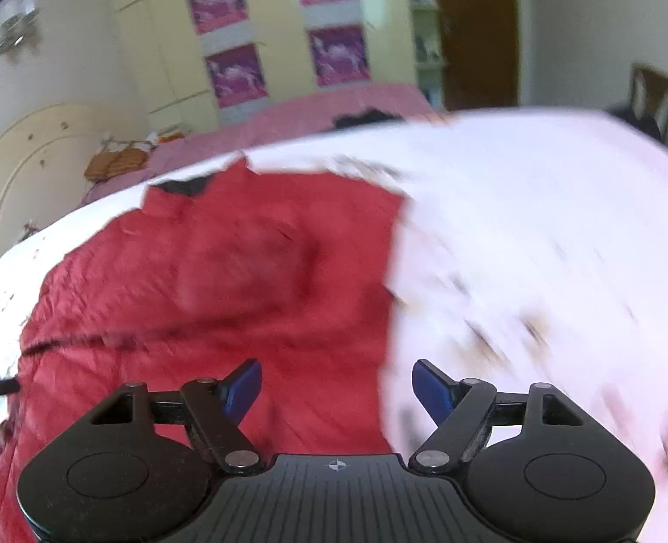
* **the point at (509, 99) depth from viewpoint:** 2.3 m
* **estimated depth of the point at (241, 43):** 1.8 m
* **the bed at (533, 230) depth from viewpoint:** 0.3 m
